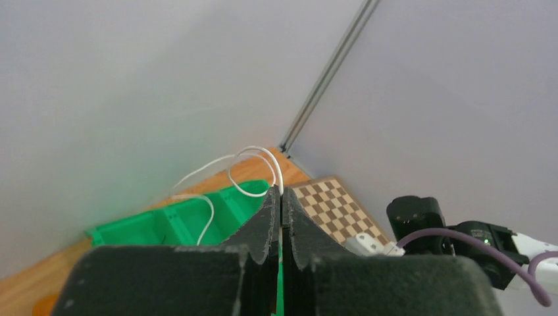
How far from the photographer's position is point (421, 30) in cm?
69.2

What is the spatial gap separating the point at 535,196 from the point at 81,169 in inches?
36.74

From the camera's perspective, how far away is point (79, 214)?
0.442 m

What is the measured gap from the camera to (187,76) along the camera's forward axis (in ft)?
1.381

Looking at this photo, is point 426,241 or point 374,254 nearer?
point 374,254

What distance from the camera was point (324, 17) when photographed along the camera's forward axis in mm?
615

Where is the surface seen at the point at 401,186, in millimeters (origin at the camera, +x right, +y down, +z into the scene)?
(349, 77, 846)

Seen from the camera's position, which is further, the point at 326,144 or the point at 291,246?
the point at 326,144

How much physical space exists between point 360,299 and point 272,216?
72 millimetres

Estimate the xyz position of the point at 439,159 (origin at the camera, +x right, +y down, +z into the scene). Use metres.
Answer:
(0.419, -0.003, 0.765)

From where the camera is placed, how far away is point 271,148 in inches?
36.66

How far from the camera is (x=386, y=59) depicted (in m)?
0.755

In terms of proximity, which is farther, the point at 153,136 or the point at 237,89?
the point at 237,89

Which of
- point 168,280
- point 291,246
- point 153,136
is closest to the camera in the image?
point 168,280

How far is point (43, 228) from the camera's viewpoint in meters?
0.402

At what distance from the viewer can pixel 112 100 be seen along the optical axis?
349 millimetres

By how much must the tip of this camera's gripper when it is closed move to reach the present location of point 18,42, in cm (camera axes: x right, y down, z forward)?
(-22.5, -11.8, 9.0)

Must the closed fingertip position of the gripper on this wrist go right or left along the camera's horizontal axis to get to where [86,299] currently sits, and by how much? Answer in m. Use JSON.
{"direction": "left", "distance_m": 0.020}

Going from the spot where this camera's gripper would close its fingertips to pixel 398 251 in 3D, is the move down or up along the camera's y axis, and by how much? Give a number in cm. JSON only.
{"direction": "down", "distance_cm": 9.9}

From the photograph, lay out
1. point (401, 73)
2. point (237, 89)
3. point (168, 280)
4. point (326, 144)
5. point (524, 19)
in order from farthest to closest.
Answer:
point (326, 144) > point (401, 73) > point (524, 19) > point (237, 89) > point (168, 280)

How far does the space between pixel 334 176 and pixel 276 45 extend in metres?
0.511

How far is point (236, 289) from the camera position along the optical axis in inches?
1.24

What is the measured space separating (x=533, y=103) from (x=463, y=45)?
19.8 centimetres

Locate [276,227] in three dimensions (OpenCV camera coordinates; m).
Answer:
(-0.003, 0.022, 0.093)

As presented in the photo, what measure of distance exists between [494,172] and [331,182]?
0.427 meters

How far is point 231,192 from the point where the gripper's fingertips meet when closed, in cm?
53.3

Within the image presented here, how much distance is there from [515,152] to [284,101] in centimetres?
57.5
